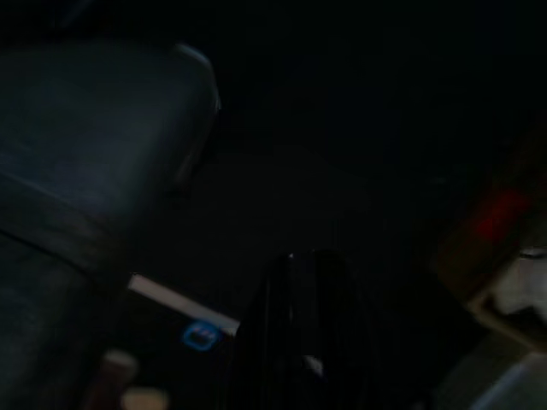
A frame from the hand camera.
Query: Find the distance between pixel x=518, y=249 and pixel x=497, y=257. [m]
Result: 0.03 m
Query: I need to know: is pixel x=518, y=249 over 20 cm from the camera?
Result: yes
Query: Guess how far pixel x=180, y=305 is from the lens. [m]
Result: 0.51 m
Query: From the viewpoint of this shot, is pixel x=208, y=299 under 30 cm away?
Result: no
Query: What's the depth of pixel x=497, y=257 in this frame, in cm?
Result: 43 cm
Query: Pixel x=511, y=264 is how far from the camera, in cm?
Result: 41 cm
